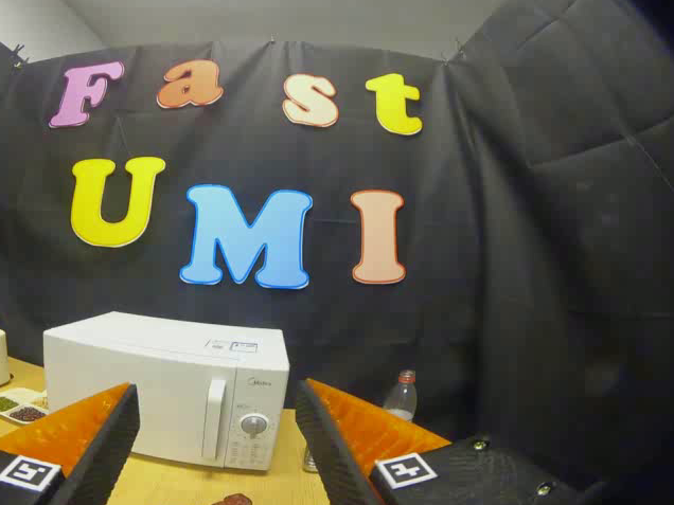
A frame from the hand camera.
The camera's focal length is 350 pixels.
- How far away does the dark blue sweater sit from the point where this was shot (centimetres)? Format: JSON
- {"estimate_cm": null}
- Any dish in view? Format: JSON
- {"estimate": true}
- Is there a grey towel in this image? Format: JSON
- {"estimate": false}
